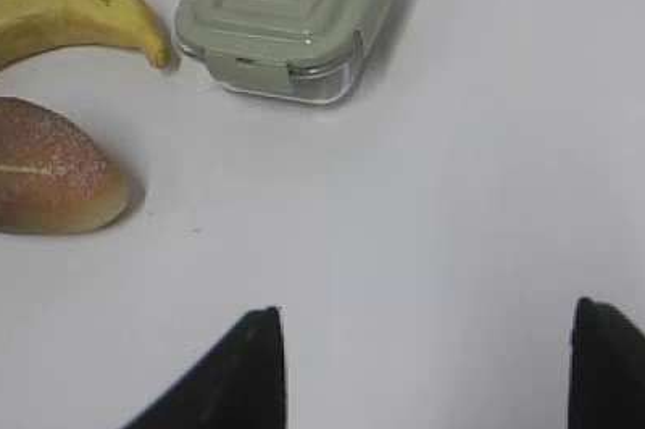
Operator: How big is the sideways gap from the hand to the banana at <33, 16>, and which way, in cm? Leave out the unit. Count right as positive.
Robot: -22.1
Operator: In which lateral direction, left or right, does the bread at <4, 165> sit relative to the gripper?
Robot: left
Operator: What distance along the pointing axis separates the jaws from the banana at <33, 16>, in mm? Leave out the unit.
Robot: 373
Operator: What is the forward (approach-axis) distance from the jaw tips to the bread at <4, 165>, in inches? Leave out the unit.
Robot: 9.8
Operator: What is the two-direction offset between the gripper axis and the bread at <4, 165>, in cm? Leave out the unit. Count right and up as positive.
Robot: -19.1, -6.7
